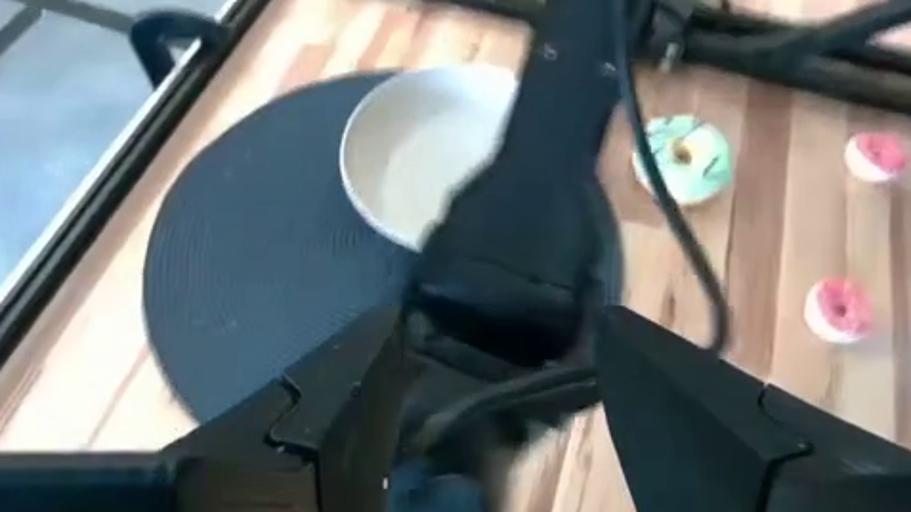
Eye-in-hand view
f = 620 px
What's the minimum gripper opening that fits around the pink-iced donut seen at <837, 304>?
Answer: 4.9 cm.
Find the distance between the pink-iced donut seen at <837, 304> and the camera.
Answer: 48.0 cm.
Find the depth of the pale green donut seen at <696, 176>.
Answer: 52.5 cm.
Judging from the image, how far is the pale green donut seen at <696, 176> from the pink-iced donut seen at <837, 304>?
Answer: 14.7 cm.
